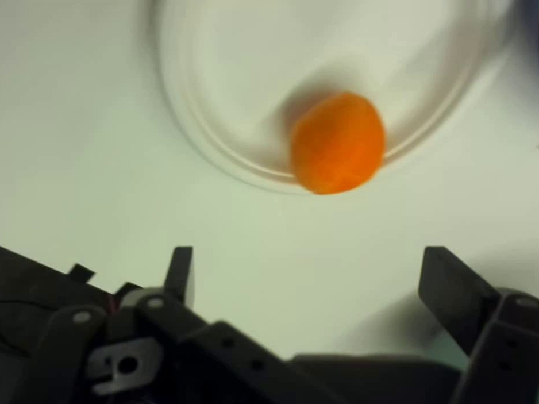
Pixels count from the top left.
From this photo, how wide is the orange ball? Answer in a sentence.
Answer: It measures about 5.4 centimetres.
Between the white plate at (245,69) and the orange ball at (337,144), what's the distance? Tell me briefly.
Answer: Somewhere around 6.4 centimetres.
